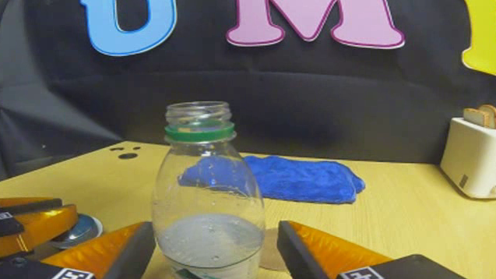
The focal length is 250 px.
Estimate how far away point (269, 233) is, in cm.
31.7
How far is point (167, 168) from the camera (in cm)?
14.3
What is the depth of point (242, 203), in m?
0.140
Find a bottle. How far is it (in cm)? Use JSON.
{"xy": [205, 194], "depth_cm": 13.5}
